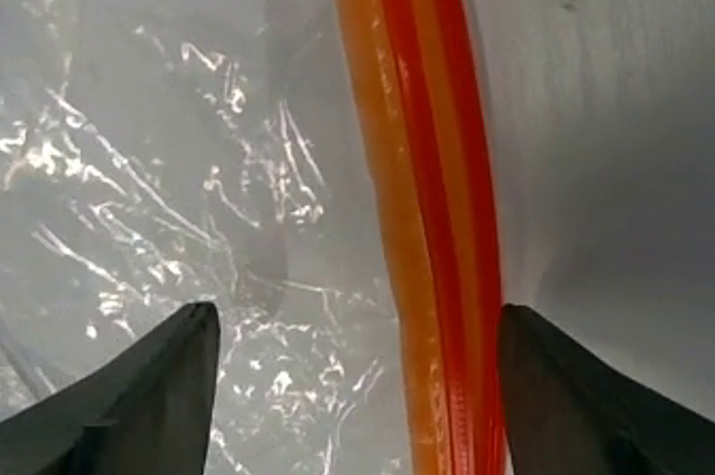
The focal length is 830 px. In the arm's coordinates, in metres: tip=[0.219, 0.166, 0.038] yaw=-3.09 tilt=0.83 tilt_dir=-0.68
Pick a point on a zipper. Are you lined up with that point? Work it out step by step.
Zipper: pixel (423, 187)
Spot straight below the gripper: (408, 291)
Error right in the image ≈ 0.003 m
Error up in the image ≈ 0.022 m
Image right, in the arm's axes = (cos(yaw), sin(yaw)) = (cos(-3.09), sin(-3.09)) = (-0.999, -0.052)
Image up, in the arm's axes = (-sin(yaw), cos(yaw)) = (0.052, -0.999)
Move = error right × image right + error up × image up = 0.003 × (-0.999, -0.052) + 0.022 × (0.052, -0.999) = (-0.002, -0.022) m
Target = tip + move = (0.219, 0.166) + (-0.002, -0.022) = (0.217, 0.144) m
Distance to move = √((-0.002)² + (-0.022)²) = 0.022 m
Lined up (within 0.02 m)? 0.022 ≥ 0.02, so no
